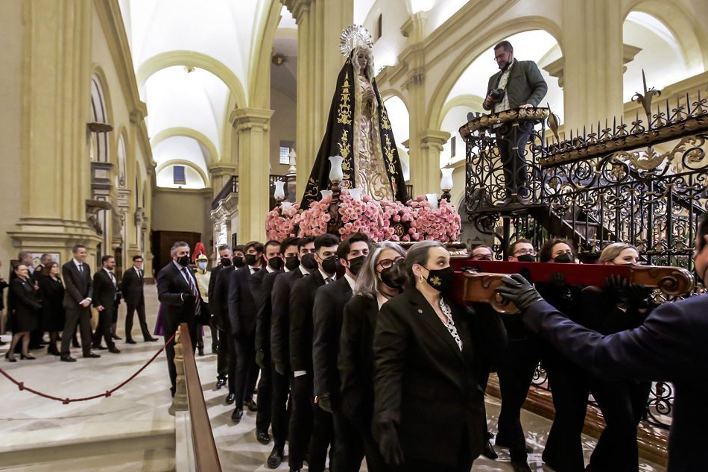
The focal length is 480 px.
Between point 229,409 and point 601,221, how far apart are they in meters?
4.31

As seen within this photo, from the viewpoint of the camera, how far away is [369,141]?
17.7 feet

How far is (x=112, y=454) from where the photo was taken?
4.44 m

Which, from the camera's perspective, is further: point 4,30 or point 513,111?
point 4,30

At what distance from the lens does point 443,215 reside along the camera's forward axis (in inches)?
194

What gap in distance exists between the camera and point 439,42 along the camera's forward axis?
16.6 meters

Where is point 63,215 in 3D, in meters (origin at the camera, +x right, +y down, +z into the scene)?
(-5.00, -0.36, 8.26)

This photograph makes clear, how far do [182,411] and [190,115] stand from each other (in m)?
28.9

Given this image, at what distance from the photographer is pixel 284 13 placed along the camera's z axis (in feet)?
59.3

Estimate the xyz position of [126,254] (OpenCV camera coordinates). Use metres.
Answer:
(-8.79, 0.72, 18.45)

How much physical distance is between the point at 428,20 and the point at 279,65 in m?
10.4

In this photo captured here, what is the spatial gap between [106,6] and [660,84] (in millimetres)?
15635

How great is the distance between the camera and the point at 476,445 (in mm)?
2078

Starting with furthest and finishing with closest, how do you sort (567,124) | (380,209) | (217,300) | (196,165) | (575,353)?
(196,165) → (567,124) → (217,300) → (380,209) → (575,353)

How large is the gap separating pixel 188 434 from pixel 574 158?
4717 millimetres

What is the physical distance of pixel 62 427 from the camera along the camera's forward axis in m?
4.56

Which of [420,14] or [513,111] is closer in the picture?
[513,111]

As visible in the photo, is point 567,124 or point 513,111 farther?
point 567,124

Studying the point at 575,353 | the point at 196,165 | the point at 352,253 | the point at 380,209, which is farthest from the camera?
the point at 196,165

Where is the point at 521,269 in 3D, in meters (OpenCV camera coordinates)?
(0.75, 0.15, 2.12)

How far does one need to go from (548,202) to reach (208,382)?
492 cm

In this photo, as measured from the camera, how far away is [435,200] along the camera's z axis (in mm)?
5155

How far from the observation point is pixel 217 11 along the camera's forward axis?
18.4 meters
